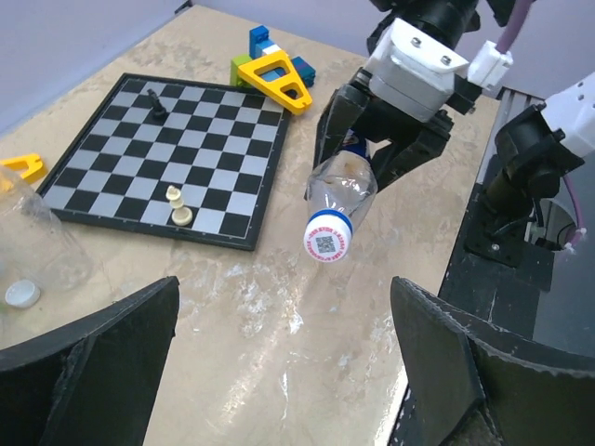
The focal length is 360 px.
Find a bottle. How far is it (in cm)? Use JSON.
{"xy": [341, 190], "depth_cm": 25.7}
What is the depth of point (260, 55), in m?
0.67
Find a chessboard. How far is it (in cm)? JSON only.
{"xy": [216, 148], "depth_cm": 54.9}
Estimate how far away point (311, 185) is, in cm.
26.7
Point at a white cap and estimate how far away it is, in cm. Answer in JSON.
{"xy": [23, 293], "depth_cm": 41.8}
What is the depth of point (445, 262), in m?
0.48
